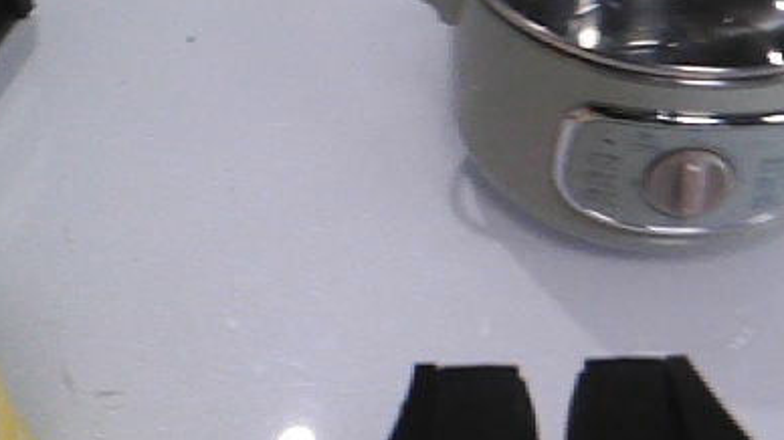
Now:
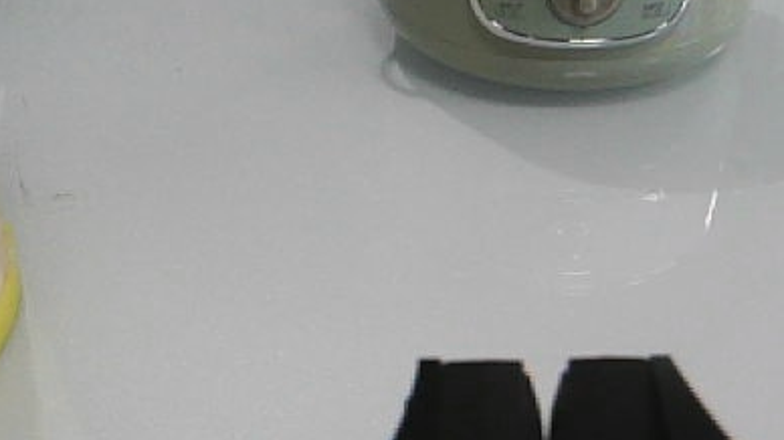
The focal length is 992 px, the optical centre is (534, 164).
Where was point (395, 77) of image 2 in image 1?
[465, 205]
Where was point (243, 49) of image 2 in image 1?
[302, 150]
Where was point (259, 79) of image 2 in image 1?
[319, 202]
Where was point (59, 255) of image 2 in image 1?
out of view
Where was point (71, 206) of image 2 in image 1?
[119, 408]
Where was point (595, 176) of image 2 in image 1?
hidden
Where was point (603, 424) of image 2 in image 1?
on the gripper
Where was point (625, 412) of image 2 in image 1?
on the gripper
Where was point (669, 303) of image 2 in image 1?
out of view
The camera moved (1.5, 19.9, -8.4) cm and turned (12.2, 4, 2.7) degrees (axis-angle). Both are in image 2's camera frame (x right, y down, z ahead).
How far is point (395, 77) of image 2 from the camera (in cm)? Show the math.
Match in image 1: (465, 205)
Lens distortion: small
With the camera's turn undone = (465, 205) rotated by (-12.2, -4, -2.7) degrees = (399, 428)
Parallax in y = 428 − 77 = 351 px
Pixels from centre = 428 − 164 = 264 px
Depth = (focal length × move down − pixels from centre × move ahead) / parallax = (992 × 19.9 − 264 × (-8.4)) / 351 = (19740.8 − (-2217.6)) / 351 = 21958.4 / 351 = 62.6 cm
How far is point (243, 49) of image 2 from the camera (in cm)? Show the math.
Match in image 1: (302, 150)
Lens distortion: small
With the camera's turn undone = (302, 150) rotated by (-12.2, -4, -2.7) degrees = (226, 379)
Parallax in y = 379 − 49 = 330 px
Pixels from centre = 379 − 164 = 215 px
Depth = (focal length × move down − pixels from centre × move ahead) / parallax = (992 × 19.9 − 215 × (-8.4)) / 330 = (19740.8 − (-1806)) / 330 = 21546.8 / 330 = 65.3 cm
